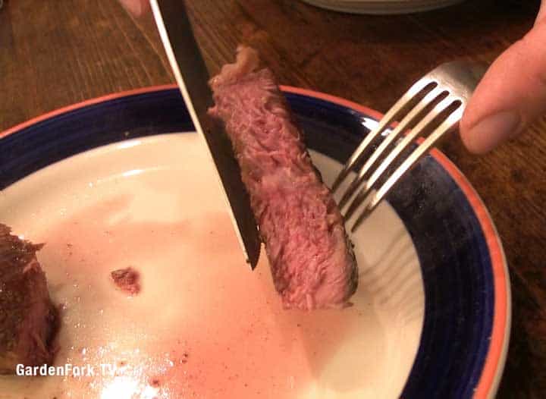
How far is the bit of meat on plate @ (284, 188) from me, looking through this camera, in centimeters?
27.9 cm
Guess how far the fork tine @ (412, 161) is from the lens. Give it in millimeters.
260 mm
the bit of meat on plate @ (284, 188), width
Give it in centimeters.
2.4 cm
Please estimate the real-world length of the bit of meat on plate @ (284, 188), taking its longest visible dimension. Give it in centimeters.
9.0 cm
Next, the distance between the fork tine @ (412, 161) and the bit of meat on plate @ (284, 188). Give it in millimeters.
44 mm
